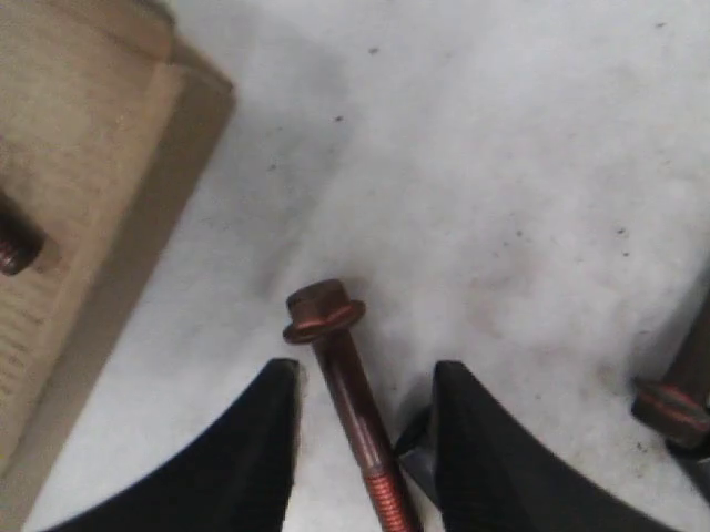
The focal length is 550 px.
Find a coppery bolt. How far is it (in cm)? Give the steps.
Location: (338, 355)
Opposite edges: (314, 283), (370, 501)
Span in pixels = sqrt((370 - 314)**2 + (501 - 283)**2) = 225 px
Real span ~ 5.6 cm
Depth = focal length * real span / span in pixels = 550 * 5.6 / 225 = 13.7 cm
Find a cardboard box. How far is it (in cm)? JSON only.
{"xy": [101, 166], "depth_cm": 13.4}
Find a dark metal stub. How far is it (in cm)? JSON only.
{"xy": [17, 245], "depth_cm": 13.3}
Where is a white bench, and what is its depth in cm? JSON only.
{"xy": [499, 166], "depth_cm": 13.2}
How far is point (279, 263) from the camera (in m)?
0.137
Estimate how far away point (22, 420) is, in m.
0.102
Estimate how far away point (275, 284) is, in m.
0.137
